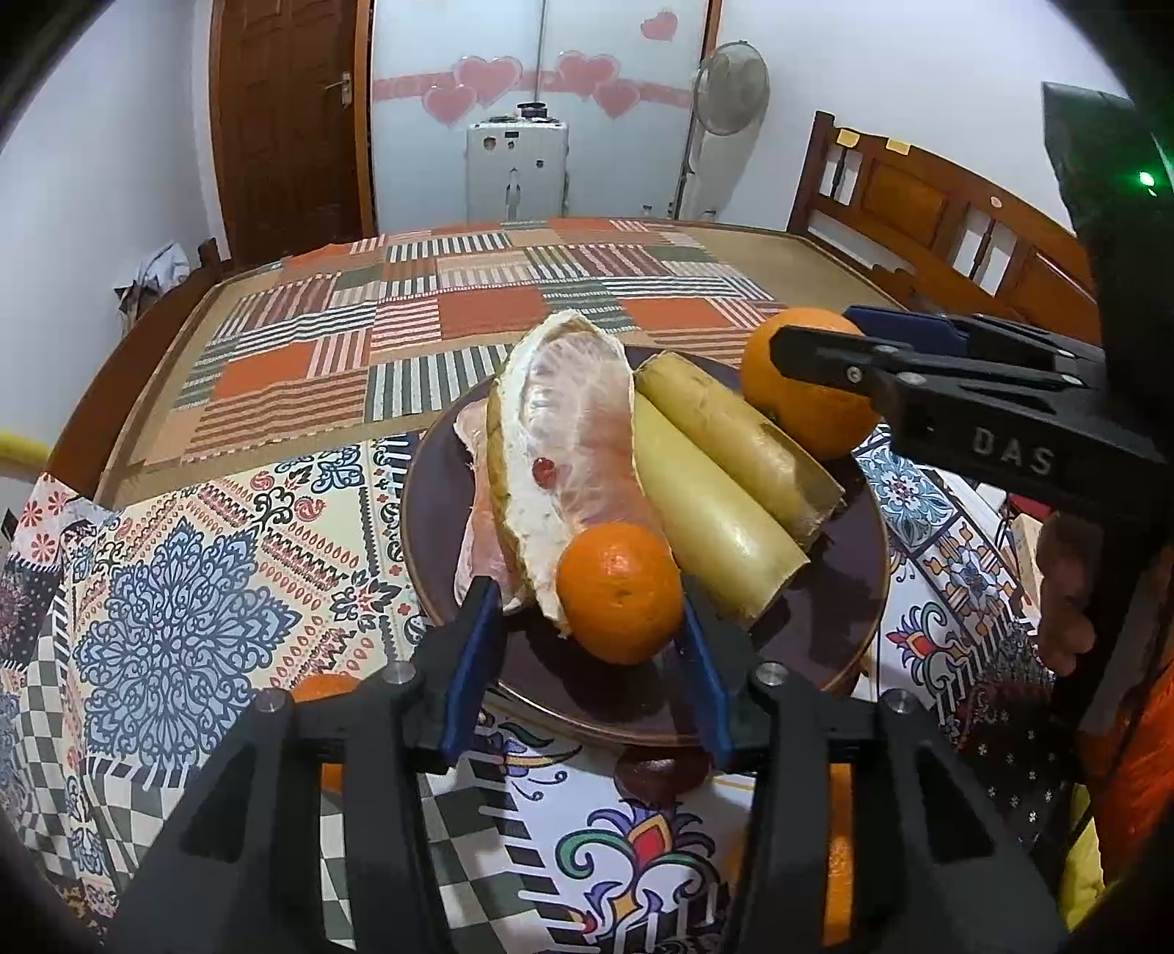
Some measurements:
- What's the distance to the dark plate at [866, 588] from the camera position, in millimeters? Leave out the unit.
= 143
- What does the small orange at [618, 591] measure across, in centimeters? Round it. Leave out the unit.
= 3
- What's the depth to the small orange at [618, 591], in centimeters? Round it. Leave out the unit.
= 9
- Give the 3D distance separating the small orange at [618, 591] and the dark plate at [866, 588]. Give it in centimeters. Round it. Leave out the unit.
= 11
